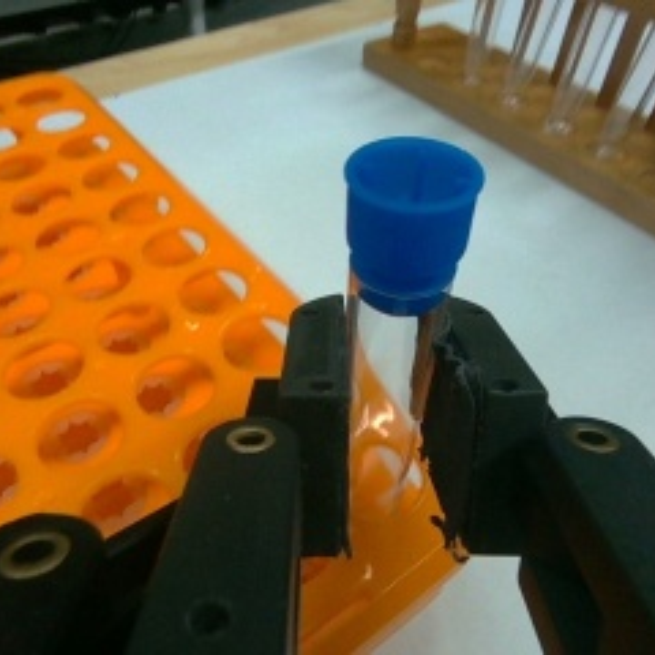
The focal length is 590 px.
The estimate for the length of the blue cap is two centimetres.
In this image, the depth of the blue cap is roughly seven centimetres.
